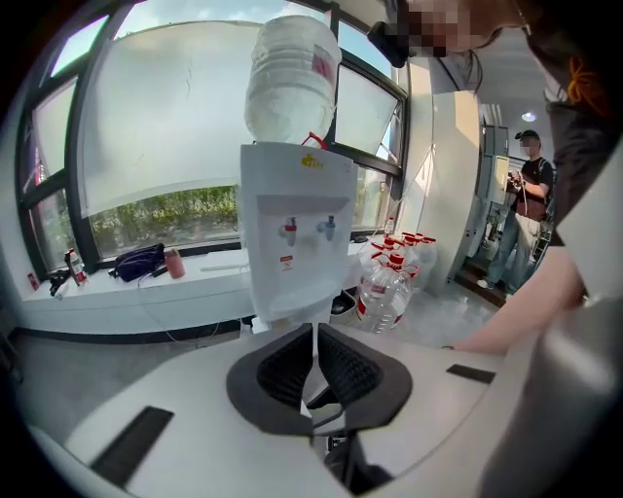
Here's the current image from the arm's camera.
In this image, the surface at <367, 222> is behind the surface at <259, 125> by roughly 121.9 centimeters.
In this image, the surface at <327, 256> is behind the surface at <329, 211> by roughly 7.0 centimeters.
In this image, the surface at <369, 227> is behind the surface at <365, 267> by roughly 69.4 centimeters.
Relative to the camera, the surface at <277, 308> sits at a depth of 40.1 centimeters.
